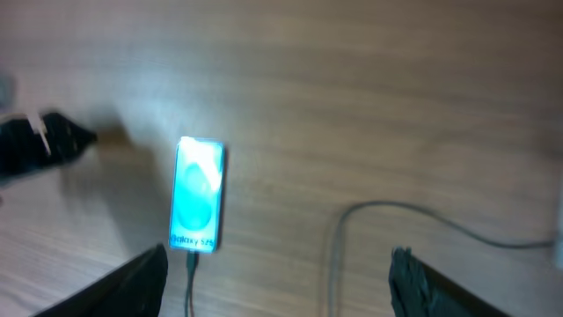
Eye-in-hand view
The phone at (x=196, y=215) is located 31.7 centimetres from the end effector's fingertips.
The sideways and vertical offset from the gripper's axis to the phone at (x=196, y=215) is 11.4 centimetres left and 16.1 centimetres down.
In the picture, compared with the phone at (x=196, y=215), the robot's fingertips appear lower.
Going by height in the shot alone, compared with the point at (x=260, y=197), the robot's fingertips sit lower.
